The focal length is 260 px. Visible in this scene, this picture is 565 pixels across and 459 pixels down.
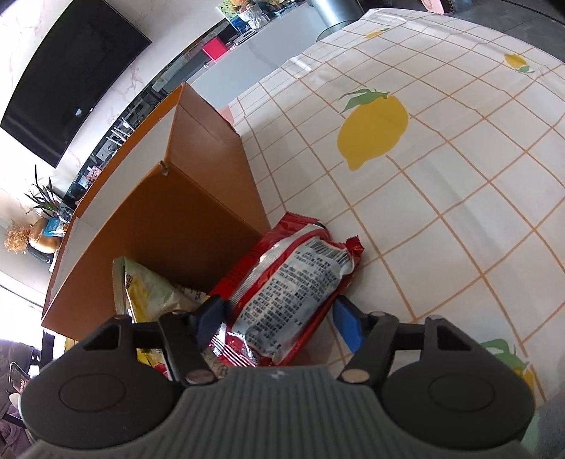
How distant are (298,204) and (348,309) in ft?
0.423

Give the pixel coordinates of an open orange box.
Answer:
(184, 212)

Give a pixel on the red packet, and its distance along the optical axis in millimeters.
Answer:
(293, 286), 148 millimeters

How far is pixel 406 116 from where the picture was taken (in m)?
0.201

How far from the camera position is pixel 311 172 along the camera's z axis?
235 mm

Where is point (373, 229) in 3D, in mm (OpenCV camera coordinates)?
(65, -6, 175)

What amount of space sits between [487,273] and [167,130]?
36.6 cm

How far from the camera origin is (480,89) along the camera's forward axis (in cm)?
16.5

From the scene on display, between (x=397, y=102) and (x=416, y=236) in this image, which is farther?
(x=397, y=102)

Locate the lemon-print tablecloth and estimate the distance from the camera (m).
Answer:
(459,212), 0.142 m

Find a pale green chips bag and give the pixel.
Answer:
(148, 290)

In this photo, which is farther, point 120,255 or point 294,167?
point 294,167

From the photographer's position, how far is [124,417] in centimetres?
4.0

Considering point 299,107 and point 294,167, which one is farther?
point 299,107

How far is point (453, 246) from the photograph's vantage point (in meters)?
0.137

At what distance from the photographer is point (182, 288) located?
7.97 inches

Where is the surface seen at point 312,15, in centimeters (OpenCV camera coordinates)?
(19.5, -132.7, 115.4)

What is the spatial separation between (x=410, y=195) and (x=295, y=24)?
1.598 m

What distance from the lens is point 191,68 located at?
4.778ft

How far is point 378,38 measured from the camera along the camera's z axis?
29.2 cm

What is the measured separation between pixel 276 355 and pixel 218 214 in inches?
3.78
